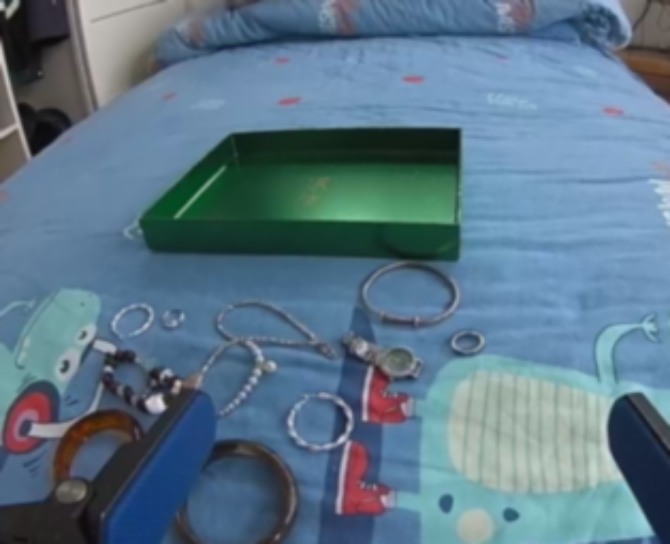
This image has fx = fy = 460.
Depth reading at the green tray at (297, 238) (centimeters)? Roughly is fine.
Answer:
38
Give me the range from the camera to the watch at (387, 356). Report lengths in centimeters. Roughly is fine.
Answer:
29
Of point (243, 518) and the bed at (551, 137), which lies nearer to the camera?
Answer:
point (243, 518)
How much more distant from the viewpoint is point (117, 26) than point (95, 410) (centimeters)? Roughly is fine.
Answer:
120
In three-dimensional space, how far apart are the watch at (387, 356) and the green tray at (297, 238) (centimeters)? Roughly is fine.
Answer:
14
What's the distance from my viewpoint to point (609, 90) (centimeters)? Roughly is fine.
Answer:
76
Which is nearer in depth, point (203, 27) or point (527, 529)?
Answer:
point (527, 529)
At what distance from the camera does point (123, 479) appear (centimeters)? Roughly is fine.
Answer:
7
